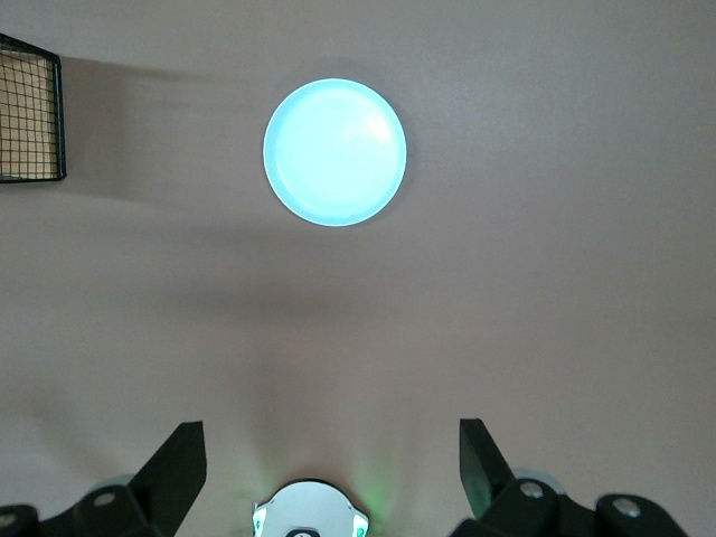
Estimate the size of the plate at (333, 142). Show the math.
Real span: about 18.3 cm
Edges: (334, 78), (334, 225)
Apparent span = 225 - 78 = 147 px
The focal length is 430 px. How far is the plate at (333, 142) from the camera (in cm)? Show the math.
Distance = focal length * real span / apparent span = 430 * 18.3 / 147 = 53.5 cm
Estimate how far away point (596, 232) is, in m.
0.588
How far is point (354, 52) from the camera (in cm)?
54.0
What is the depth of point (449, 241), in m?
0.596
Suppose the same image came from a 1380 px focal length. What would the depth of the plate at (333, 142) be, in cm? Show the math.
Distance = focal length * real span / apparent span = 1380 * 18.3 / 147 = 171.8 cm
